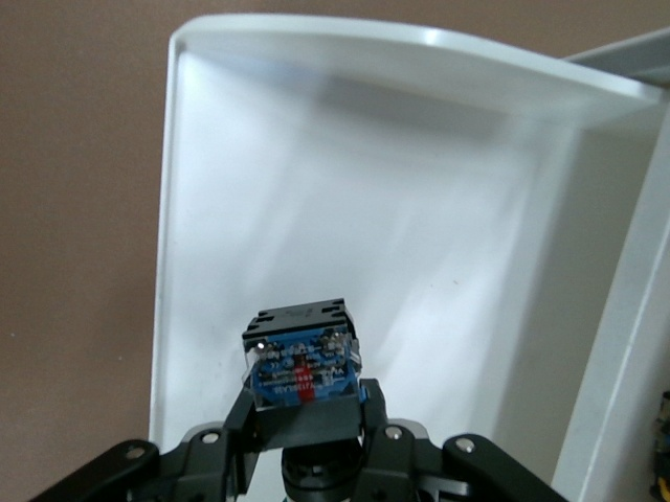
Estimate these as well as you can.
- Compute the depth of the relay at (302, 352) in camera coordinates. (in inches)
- approx. 5.1 inches
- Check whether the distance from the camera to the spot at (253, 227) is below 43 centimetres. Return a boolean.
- true
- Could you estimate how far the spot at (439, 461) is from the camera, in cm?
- approx. 11.0 centimetres
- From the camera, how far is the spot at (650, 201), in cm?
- approx. 13.5 centimetres
